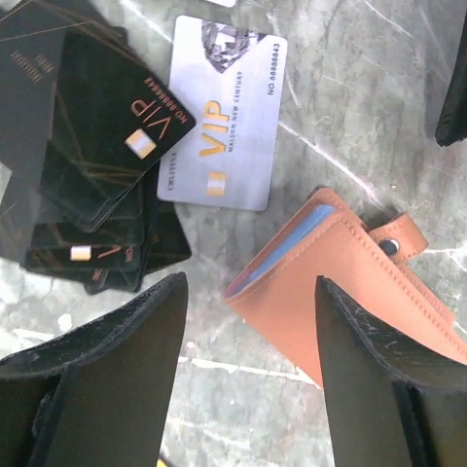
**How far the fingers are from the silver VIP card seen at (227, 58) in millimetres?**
Roughly 115 millimeters.

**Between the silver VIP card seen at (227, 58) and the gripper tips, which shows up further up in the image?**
The silver VIP card seen at (227, 58).

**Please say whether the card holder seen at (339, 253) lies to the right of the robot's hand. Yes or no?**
Yes.

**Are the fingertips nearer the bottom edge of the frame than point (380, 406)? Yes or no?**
No.

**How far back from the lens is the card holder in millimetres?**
Roughly 178 millimeters.

